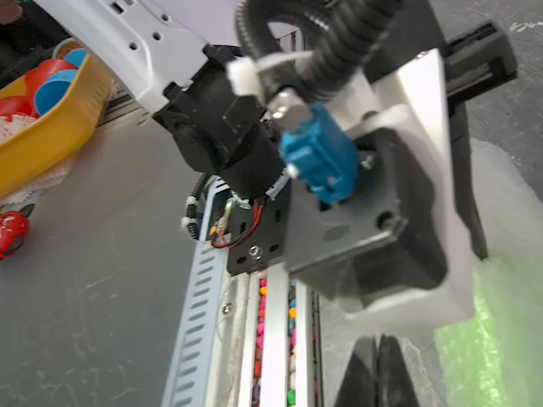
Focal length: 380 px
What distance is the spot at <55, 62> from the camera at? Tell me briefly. The camera is 823 mm from the spot at <55, 62>.
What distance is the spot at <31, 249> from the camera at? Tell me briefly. The camera is 616 mm from the spot at <31, 249>.
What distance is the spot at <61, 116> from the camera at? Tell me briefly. The camera is 656 mm from the spot at <61, 116>.
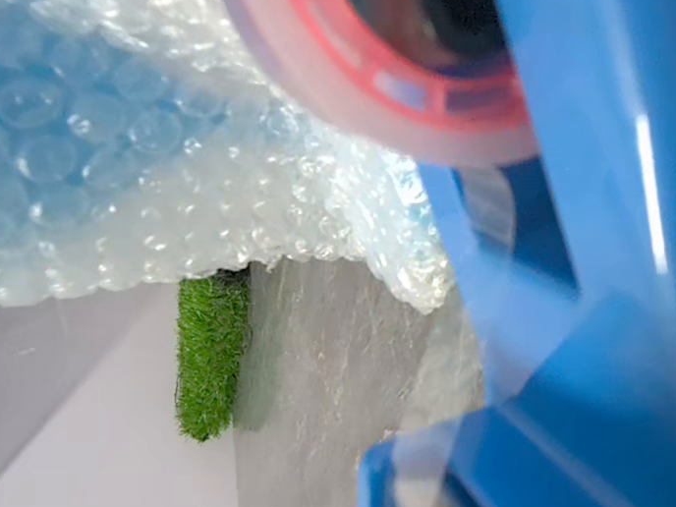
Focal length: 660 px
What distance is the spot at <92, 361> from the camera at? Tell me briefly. The camera is 899 mm from the spot at <92, 361>.
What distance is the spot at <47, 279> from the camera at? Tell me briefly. The camera is 162 mm from the spot at <47, 279>.
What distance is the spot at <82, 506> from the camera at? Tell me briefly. The camera is 840 mm from the spot at <82, 506>.
